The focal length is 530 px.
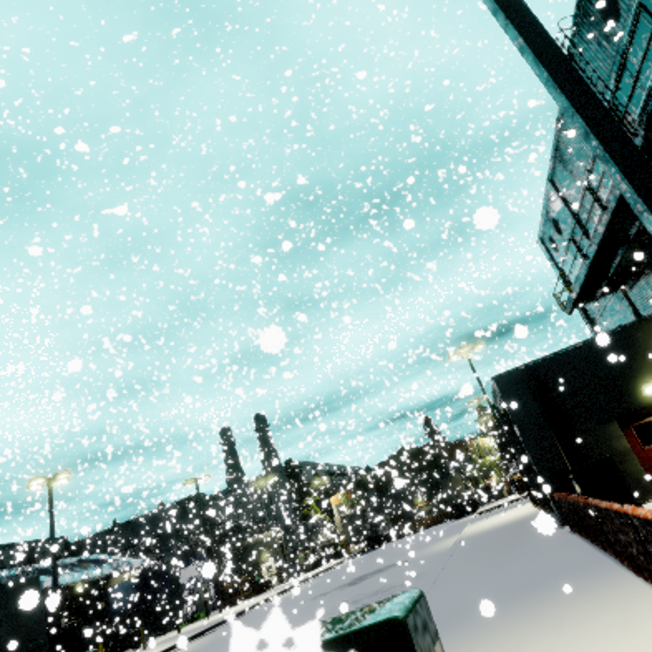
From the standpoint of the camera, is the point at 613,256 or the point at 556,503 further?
the point at 613,256

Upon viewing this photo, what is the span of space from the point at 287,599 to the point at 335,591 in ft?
28.5

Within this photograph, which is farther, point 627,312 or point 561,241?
point 561,241

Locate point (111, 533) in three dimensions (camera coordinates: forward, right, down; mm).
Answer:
(57145, -21366, 19981)

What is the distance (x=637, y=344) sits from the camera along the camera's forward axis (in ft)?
60.1

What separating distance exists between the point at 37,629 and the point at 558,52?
79.0 feet

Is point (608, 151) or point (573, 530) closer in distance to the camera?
point (608, 151)

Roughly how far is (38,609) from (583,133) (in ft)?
78.8

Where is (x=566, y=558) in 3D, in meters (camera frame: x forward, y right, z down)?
(12.10, 5.09, 4.74)

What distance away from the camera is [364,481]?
7946cm

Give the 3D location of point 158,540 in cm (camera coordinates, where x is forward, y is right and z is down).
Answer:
(5571, -1627, 2009)

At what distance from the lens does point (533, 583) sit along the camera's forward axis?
1085 centimetres

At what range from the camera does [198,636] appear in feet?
106

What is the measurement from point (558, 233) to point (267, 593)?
125ft

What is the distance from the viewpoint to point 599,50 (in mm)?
17625

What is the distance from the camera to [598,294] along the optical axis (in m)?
25.2

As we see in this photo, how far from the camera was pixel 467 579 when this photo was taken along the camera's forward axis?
1439cm

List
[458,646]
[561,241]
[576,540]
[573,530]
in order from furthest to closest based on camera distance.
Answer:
[561,241] → [573,530] → [576,540] → [458,646]

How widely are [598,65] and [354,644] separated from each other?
20.5 m

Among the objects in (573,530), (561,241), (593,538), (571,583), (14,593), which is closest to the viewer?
(571,583)

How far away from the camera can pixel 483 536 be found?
2489cm

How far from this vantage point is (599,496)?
16.7m

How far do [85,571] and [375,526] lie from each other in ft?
108
